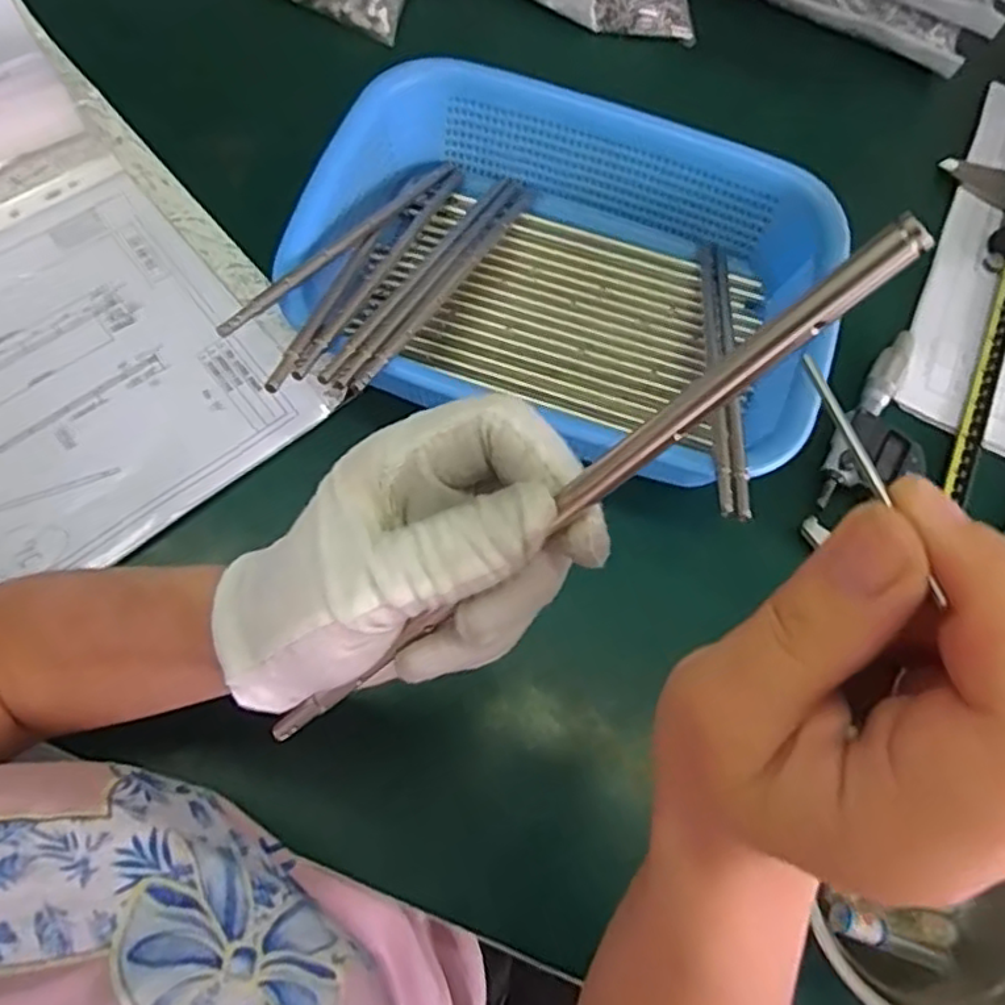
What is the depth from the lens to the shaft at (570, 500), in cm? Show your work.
Edges: (280, 740), (921, 227)
Physical size across the view ~ 21.0 cm
Size in pixels = sqrt((921 - 280)**2 + (740 - 227)**2) = 821 px
Focal length ~ 780 px
Distance = focal length * physical size / size in pixels = 780 * 21.0 / 821 = 20.0 cm
